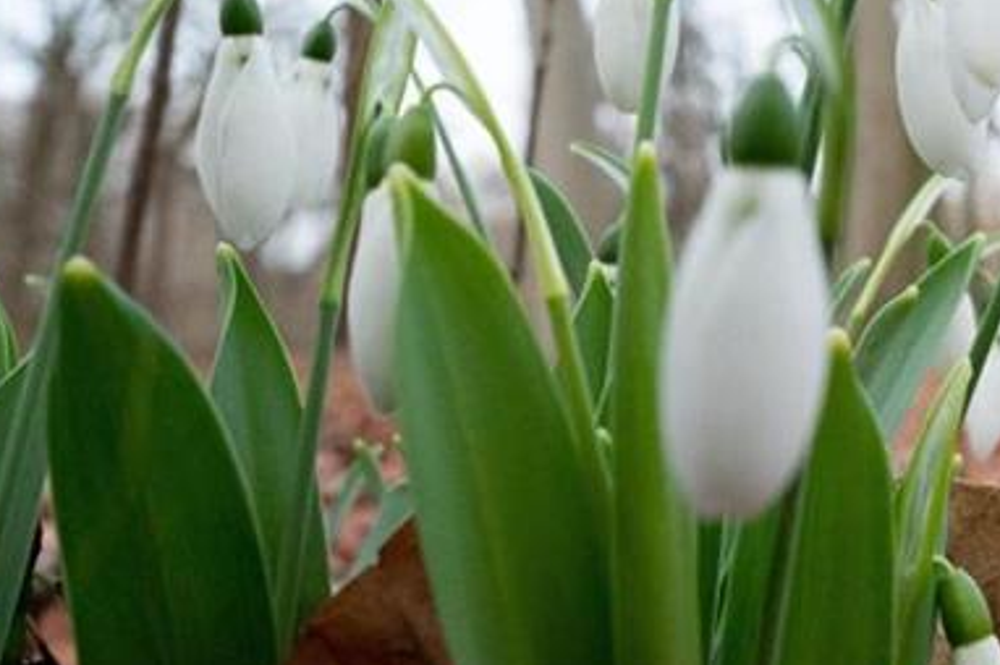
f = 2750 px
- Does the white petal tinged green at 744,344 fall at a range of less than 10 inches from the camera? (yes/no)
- yes
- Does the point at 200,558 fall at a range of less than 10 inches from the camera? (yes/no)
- yes
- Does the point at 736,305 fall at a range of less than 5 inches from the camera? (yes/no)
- no
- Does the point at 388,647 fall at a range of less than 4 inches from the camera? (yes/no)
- no
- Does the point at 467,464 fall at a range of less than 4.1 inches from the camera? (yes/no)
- no
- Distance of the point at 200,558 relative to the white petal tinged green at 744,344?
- 64 millimetres
